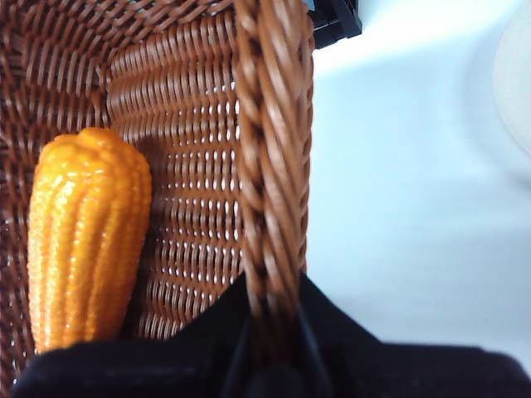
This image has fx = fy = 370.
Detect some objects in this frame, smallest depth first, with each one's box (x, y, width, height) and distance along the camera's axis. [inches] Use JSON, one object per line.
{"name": "yellow corn cob", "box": [28, 128, 123, 224], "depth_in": 6.7}
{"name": "black plastic part", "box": [309, 0, 53, 49], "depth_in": 15.2}

